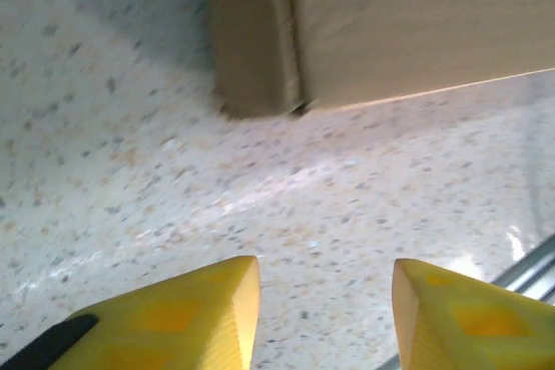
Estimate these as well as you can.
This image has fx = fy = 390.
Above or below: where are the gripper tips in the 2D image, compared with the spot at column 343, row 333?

Above.

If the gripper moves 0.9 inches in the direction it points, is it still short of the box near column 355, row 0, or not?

Yes.

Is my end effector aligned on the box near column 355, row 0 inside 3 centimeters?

No.

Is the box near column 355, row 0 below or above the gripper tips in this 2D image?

Above.

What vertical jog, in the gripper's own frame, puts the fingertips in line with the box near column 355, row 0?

Up 2.3 inches.

